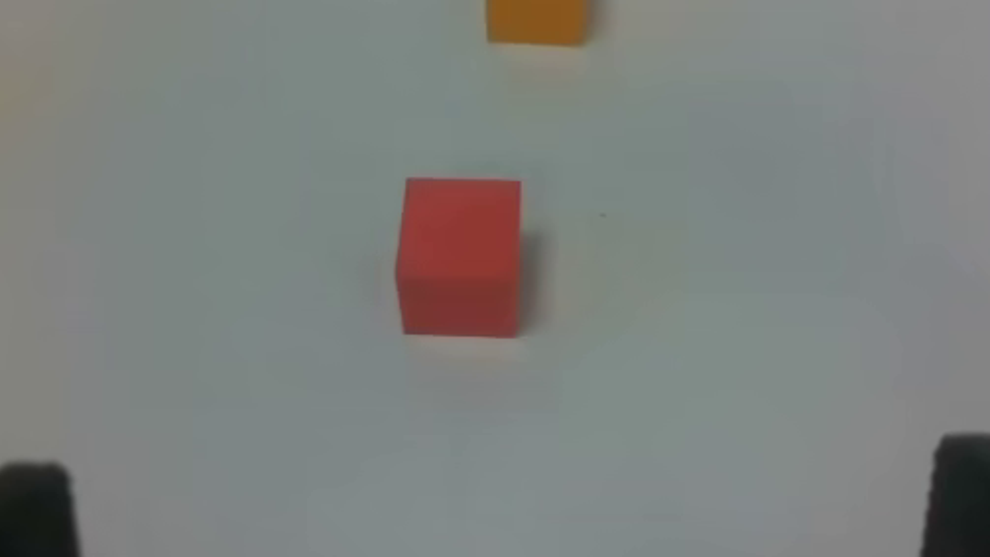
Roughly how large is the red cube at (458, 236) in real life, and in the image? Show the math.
Actual span ≈ 5.4 cm
Edge pixels: (457, 334), (459, 179)
Apparent span = sqrt((459 - 457)^2 + (334 - 179)^2) = 155 px
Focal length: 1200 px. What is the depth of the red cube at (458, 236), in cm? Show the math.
Depth = focal length * actual span / apparent span = 1200 * 5.4 / 155 = 41.8 cm
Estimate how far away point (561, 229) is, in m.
0.447
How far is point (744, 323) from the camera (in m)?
0.421
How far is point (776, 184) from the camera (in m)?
0.459
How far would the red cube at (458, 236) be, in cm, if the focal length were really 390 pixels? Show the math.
Depth = focal length * actual span / apparent span = 390 * 5.4 / 155 = 13.6 cm
